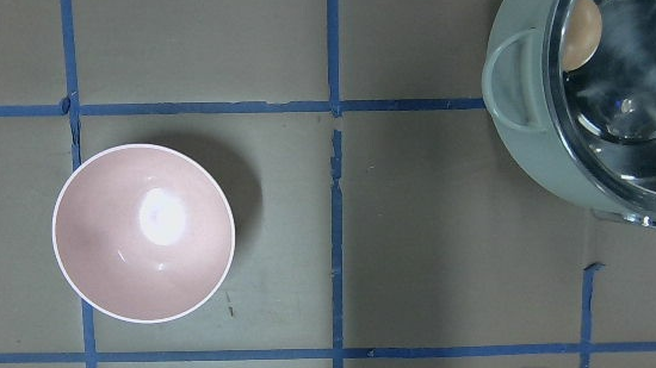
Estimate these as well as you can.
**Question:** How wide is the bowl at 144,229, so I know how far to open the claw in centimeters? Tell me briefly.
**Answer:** I'd estimate 14.8 cm.

